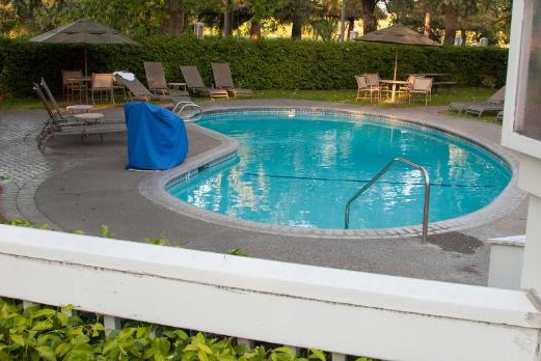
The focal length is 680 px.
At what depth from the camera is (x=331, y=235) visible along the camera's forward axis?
23.3ft

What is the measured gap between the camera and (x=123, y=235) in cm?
700

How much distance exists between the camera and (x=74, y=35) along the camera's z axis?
17.2m

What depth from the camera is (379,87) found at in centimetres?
2202

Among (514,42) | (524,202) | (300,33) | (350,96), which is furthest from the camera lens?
(300,33)

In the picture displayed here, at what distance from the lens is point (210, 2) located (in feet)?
86.2

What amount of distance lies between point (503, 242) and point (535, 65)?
1.61 m

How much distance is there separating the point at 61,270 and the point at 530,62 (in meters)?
1.40

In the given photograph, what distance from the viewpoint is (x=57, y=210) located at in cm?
811

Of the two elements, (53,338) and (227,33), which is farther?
(227,33)

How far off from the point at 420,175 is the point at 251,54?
1130cm

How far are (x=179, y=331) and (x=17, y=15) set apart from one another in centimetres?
4045

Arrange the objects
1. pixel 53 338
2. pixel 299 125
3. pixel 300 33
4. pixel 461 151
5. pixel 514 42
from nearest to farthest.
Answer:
pixel 514 42 → pixel 53 338 → pixel 461 151 → pixel 299 125 → pixel 300 33

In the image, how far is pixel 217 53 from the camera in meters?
21.9

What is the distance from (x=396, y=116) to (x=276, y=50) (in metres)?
5.88

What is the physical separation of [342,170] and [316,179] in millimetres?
1051

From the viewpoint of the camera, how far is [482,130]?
626 inches

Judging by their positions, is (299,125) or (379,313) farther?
(299,125)

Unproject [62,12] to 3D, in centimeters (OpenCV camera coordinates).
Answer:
(-1020, -830, 3400)

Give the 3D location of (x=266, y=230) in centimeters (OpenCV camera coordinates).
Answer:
(-4, 53, 731)

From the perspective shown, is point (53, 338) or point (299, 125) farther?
point (299, 125)

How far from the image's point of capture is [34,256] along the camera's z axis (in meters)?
2.05

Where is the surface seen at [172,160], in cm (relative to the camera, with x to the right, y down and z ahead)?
(-154, -33, 1100)
